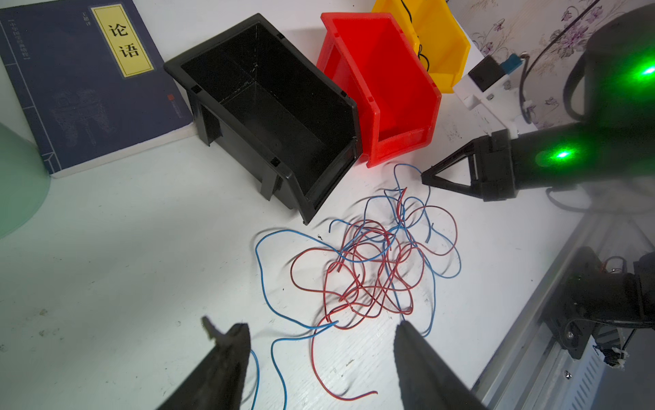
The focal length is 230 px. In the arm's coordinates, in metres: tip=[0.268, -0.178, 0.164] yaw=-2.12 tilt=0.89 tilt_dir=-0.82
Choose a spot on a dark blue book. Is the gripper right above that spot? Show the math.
Dark blue book: at (101, 100)
Where the gripper would land: (275, 312)
Offset right in the image: about -0.191 m
Offset up in the image: about 0.188 m
Image right, in the arm's axes = (cos(yaw), sin(yaw)) = (cos(-2.12), sin(-2.12)) = (-0.522, -0.853)
Image up, in the arm's axes = (-sin(yaw), cos(yaw)) = (0.853, -0.522)
Move = offset right * image right + offset up * image up = -0.191 * (-0.522, -0.853) + 0.188 * (0.853, -0.522) = (0.260, 0.065) m
New position = tip + move = (0.268, -0.178) + (0.260, 0.065) = (0.528, -0.113) m
Distance to move = sqrt(0.260^2 + 0.065^2) = 0.268 m
Lined up (within 0.02 m)? 0.268 >= 0.02, so no
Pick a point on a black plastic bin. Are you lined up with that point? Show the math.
Black plastic bin: at (274, 111)
Where the gripper would land: (275, 312)
Offset right in the image: about -0.020 m
Offset up in the image: about 0.226 m
Image right, in the arm's axes = (cos(yaw), sin(yaw)) = (cos(-2.12), sin(-2.12)) = (-0.522, -0.853)
Image up, in the arm's axes = (-sin(yaw), cos(yaw)) = (0.853, -0.522)
Move = offset right * image right + offset up * image up = -0.020 * (-0.522, -0.853) + 0.226 * (0.853, -0.522) = (0.203, -0.101) m
New position = tip + move = (0.268, -0.178) + (0.203, -0.101) = (0.471, -0.279) m
Distance to move = sqrt(0.203^2 + (-0.101)^2) = 0.227 m
Lined up (within 0.02 m)? 0.227 >= 0.02, so no
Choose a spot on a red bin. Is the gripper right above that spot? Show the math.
Red bin: at (367, 58)
Where the gripper would land: (275, 312)
Offset right in the image: about 0.117 m
Offset up in the image: about 0.349 m
Image right, in the arm's axes = (cos(yaw), sin(yaw)) = (cos(-2.12), sin(-2.12)) = (-0.522, -0.853)
Image up, in the arm's axes = (-sin(yaw), cos(yaw)) = (0.853, -0.522)
Move = offset right * image right + offset up * image up = 0.117 * (-0.522, -0.853) + 0.349 * (0.853, -0.522) = (0.237, -0.282) m
New position = tip + move = (0.268, -0.178) + (0.237, -0.282) = (0.505, -0.460) m
Distance to move = sqrt(0.237^2 + (-0.282)^2) = 0.368 m
Lined up (within 0.02 m)? 0.368 >= 0.02, so no
